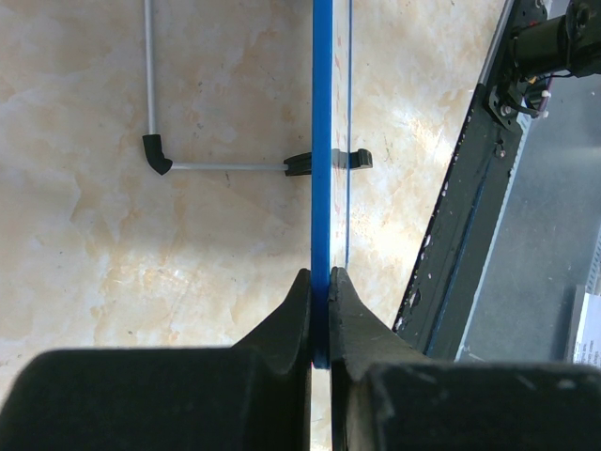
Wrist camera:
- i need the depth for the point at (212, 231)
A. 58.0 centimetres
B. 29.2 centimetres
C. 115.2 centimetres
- B. 29.2 centimetres
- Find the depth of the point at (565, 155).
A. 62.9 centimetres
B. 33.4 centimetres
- A. 62.9 centimetres
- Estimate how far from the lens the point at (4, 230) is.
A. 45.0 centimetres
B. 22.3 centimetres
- B. 22.3 centimetres
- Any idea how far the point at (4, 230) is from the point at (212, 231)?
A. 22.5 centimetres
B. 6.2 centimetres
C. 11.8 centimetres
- C. 11.8 centimetres
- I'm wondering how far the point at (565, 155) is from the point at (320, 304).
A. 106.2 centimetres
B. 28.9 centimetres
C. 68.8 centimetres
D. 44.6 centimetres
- C. 68.8 centimetres
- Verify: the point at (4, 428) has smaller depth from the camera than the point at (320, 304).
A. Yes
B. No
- A. Yes
